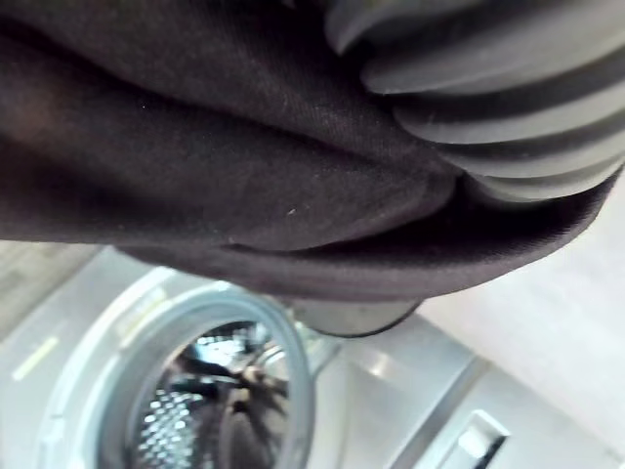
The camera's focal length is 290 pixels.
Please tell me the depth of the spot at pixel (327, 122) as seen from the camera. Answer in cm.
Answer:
6.4 cm
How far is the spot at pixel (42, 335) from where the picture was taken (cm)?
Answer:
56.9 cm
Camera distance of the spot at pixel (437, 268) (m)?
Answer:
0.078 m
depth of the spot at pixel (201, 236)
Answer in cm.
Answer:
6.9 cm
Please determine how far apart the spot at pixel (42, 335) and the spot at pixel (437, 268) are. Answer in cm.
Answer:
77.5 cm
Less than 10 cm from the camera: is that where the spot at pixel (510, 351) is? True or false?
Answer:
False
